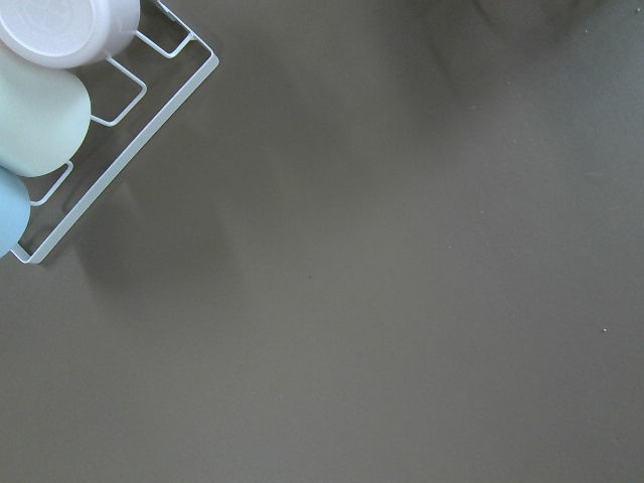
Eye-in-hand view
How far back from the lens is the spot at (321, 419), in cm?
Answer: about 35.3 cm
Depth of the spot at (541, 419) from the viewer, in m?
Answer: about 0.335 m
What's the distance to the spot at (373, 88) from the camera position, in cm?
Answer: about 36.4 cm
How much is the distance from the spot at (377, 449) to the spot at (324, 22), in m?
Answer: about 0.332 m
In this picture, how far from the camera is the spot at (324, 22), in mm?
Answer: about 372 mm
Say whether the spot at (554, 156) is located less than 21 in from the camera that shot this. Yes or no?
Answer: yes
